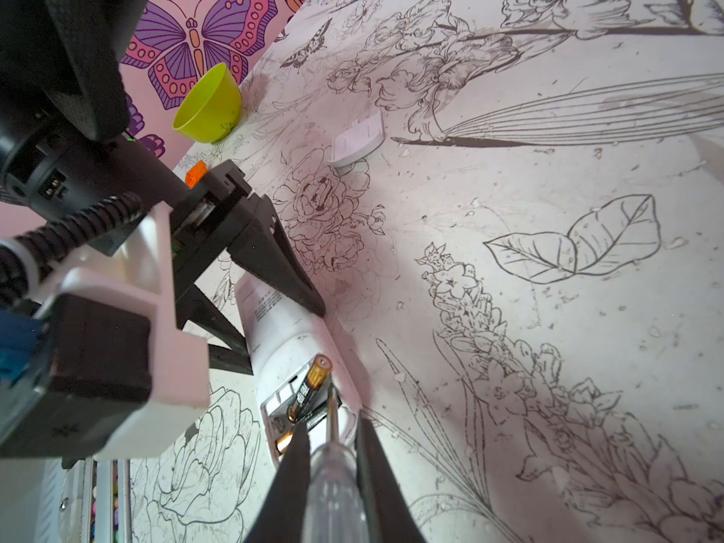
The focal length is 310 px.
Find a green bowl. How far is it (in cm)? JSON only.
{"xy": [208, 114], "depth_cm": 40.2}
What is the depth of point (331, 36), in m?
0.39
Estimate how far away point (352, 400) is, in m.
0.16
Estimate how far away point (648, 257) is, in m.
0.12
